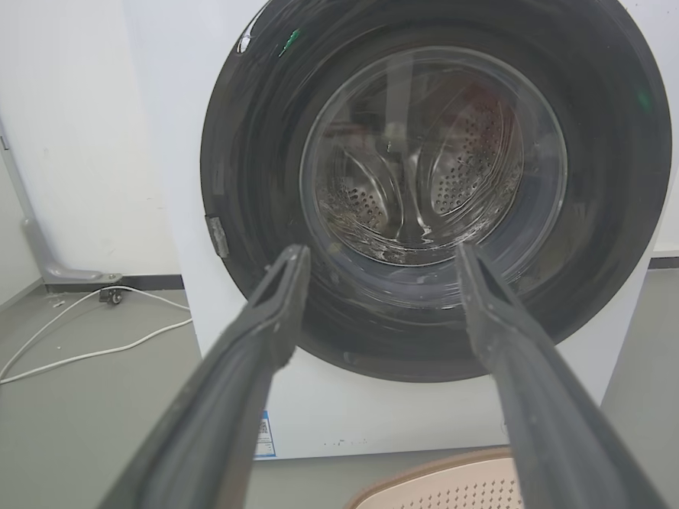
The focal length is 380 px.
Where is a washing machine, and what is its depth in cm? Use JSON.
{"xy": [401, 111], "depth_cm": 43.7}
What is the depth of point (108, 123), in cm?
92.0
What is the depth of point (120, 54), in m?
0.85
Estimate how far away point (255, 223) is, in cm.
41.7
